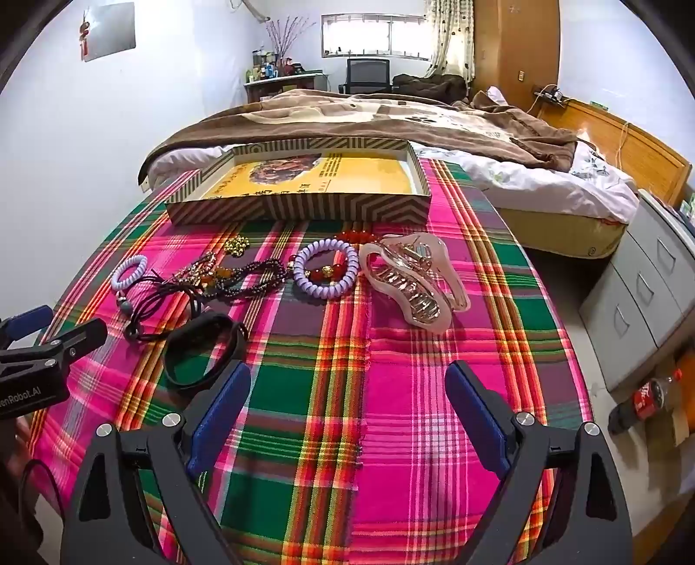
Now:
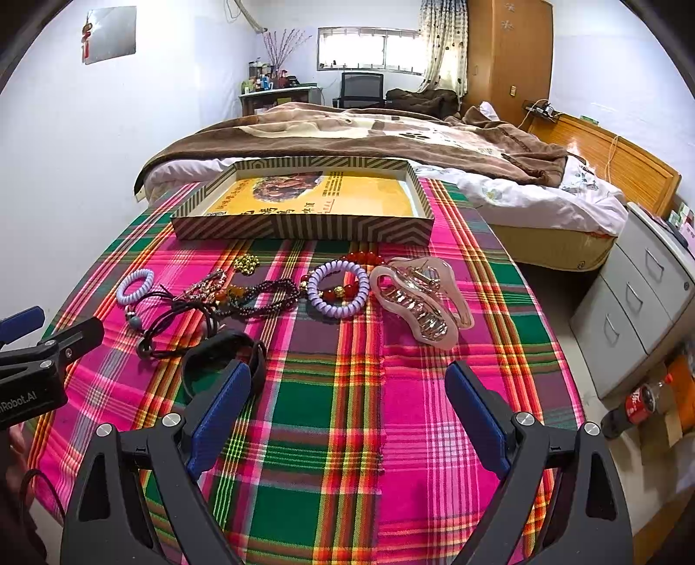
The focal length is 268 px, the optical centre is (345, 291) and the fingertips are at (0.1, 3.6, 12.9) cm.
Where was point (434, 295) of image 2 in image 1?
[425, 274]
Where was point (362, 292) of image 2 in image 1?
[351, 271]
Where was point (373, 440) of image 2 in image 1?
[353, 430]
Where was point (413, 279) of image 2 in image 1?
[403, 256]
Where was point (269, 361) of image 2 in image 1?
[250, 343]
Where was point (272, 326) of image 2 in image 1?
[256, 308]
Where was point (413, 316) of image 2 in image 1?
[405, 296]
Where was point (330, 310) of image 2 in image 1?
[315, 290]
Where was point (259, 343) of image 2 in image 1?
[240, 324]
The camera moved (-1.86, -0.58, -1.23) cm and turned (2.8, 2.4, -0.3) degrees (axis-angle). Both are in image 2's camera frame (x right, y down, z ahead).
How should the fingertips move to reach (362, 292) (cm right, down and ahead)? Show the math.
In image 1: (351, 271)
Lens distortion: small
Without the rotation = (351, 271) rotated by (-2.8, -2.4, 0.3) degrees = (340, 284)
Disparity in x = 340 - 362 = -22 px
Pixels from centre = 340 - 345 = -5 px
Depth = (focal length · move right - pixels from centre · move ahead) / disparity = (268 · (-1.86) - (-5) · (-1.23)) / (-22) = (-498.48 - 6.15) / (-22) = -504.63 / (-22) = 22.9 cm
Right of the camera = (x - centre x) · depth / focal length = (362 - 345) · 22.9 / 268 = 1.5 cm
Down from the camera = (y - centre y) · depth / focal length = (292 - 291) · 22.9 / 268 = 0.1 cm
Offset = (right, down, depth) - fingertips = (1.5, 0.1, 22.9) - (0.1, 3.6, 12.9) = (1.4, -3.5, 10.0) cm
Between the fingers? no
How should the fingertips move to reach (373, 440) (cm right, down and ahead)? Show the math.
In image 1: (353, 430)
Lens distortion: too large to triangulate
Depth by eye ≈ 14.4 cm
Right of the camera ≈ 1.7 cm
Down from the camera ≈ 9.0 cm
Offset = (right, down, depth) - fingertips = (1.7, 9.0, 14.4) - (0.1, 3.6, 12.9) = (1.6, 5.4, 1.5) cm
Between the fingers? no
